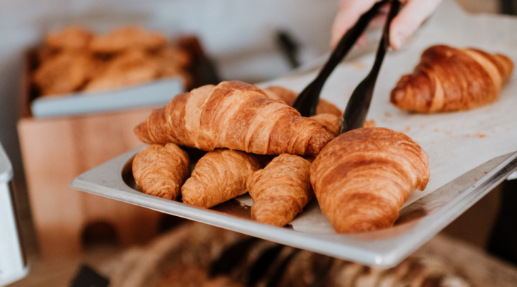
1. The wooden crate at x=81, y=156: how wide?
26.8 cm
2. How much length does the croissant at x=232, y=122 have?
14.7 cm
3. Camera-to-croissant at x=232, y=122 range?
37.5 cm
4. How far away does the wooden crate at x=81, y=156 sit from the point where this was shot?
78.2 cm
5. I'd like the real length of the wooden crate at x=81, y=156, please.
39.7 cm
